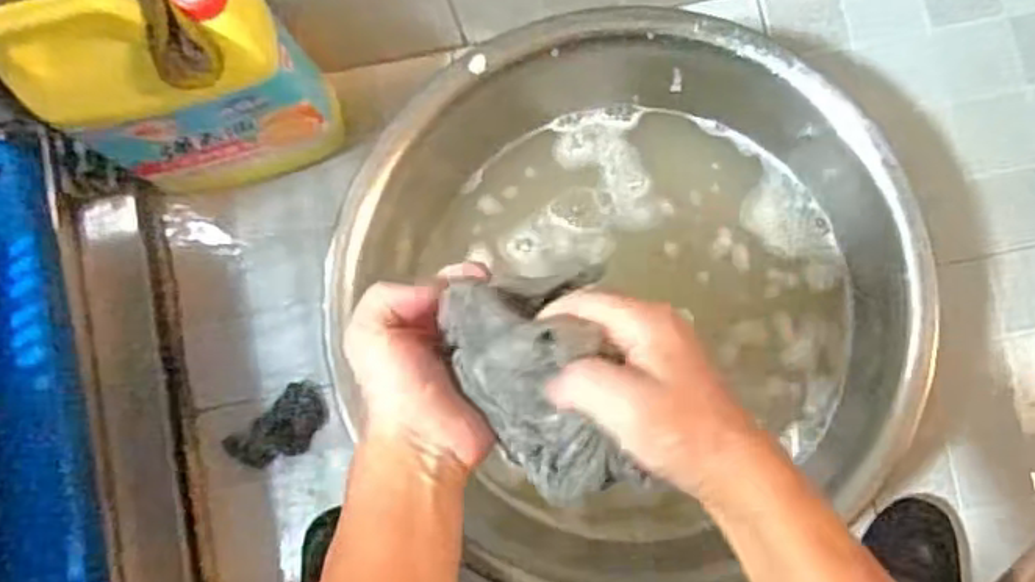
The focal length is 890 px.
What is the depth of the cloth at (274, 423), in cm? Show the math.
Edge pixels: (238, 464), (323, 393)
True size ≈ 10.2 cm
Apparent size = √((323 − 238)² + (464 − 393)²) = 111 px
Depth = focal length × true size ÷ apparent size = 890 × 10.2 ÷ 111 = 81.8 cm
